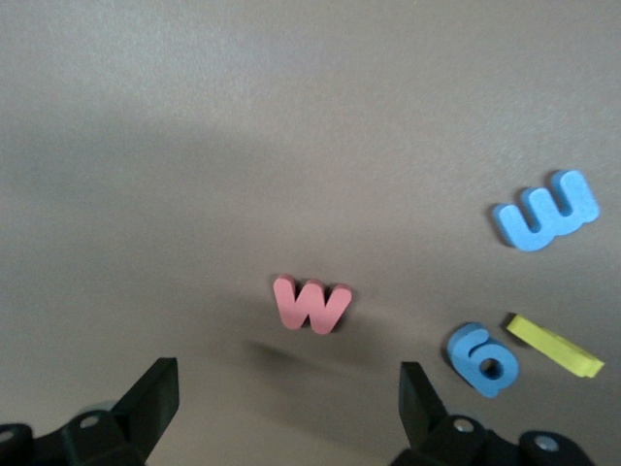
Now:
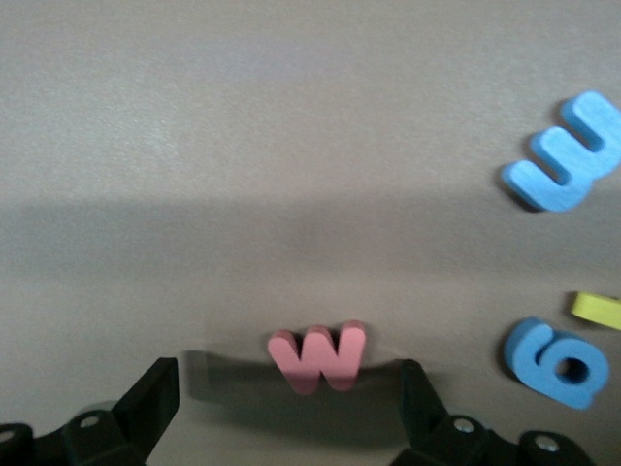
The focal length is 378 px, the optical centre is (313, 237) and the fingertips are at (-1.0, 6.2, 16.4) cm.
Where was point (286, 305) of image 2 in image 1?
[297, 256]
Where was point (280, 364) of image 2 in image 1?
[279, 299]
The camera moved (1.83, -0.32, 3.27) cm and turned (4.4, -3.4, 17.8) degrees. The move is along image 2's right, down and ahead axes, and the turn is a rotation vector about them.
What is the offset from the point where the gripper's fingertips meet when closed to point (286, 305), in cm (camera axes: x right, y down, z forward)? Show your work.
Match in image 1: (297, 256)
Lens distortion: small
With the camera's turn undone = (297, 256) rotated by (-4.4, 3.4, -17.8) degrees = (330, 285)
Shift in x = 330 - 286 = 44 px
Pixels from centre = 330 - 313 = 17 px
Depth = (focal length * move right - pixels from centre * move ahead) / shift = (378 * 1.83 - 17 * 3.27) / 44 = (691.74 - 55.59) / 44 = 636.15 / 44 = 14.5 cm
Right of the camera = (x - centre x) * depth / focal length = (286 - 313) * 14.5 / 378 = -1.0 cm
Down from the camera = (y - centre y) * depth / focal length = (305 - 237) * 14.5 / 378 = 2.6 cm
Offset = (right, down, depth) - fingertips = (-1.0, 2.6, 14.5) - (-1.0, 6.2, 16.4) = (0.0, -3.6, -1.9) cm
Between the fingers? no
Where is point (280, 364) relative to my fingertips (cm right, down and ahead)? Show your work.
Match in image 1: (279, 299)
Lens distortion: small
With the camera's turn undone = (279, 299) rotated by (-4.4, 3.4, -17.8) degrees = (326, 333)
Shift in x = 326 - 280 = 46 px
Pixels from centre = 326 - 313 = 13 px
Depth = (focal length * move right - pixels from centre * move ahead) / shift = (378 * 1.83 - 13 * 3.27) / 46 = (691.74 - 42.51) / 46 = 649.23 / 46 = 14.1 cm
Right of the camera = (x - centre x) * depth / focal length = (280 - 313) * 14.1 / 378 = -1.2 cm
Down from the camera = (y - centre y) * depth / focal length = (364 - 237) * 14.1 / 378 = 4.7 cm
Offset = (right, down, depth) - fingertips = (-1.2, 4.7, 14.1) - (-1.0, 6.2, 16.4) = (-0.2, -1.5, -2.3) cm
Between the fingers? maybe
